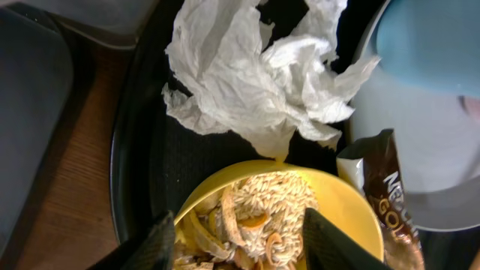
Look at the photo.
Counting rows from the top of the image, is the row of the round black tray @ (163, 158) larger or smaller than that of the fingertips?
The row number is smaller for the round black tray @ (163, 158).

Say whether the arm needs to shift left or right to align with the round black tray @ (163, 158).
That's left.

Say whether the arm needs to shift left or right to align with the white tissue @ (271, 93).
That's right.

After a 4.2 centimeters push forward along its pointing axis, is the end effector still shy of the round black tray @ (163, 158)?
yep

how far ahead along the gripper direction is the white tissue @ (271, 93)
1.1 inches.

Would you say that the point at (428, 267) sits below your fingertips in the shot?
Yep.

